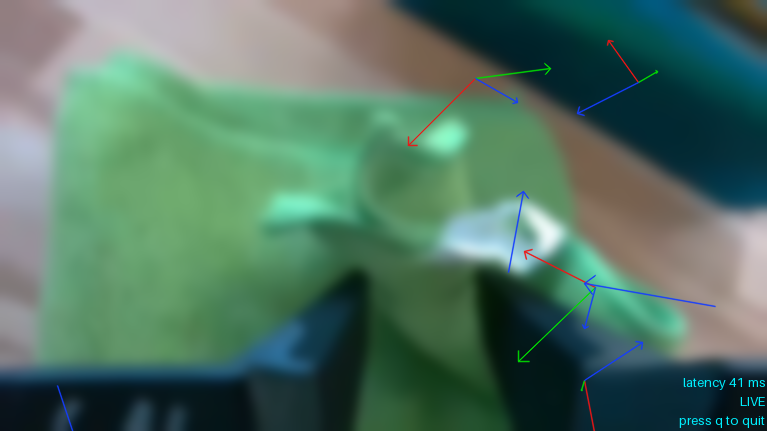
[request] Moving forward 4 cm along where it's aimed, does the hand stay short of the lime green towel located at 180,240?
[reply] no
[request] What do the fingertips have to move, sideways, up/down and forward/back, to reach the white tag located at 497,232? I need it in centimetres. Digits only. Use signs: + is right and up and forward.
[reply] 1.7, 1.8, -0.6
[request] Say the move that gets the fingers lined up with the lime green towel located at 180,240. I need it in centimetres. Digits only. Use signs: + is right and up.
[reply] -7.6, 0.6
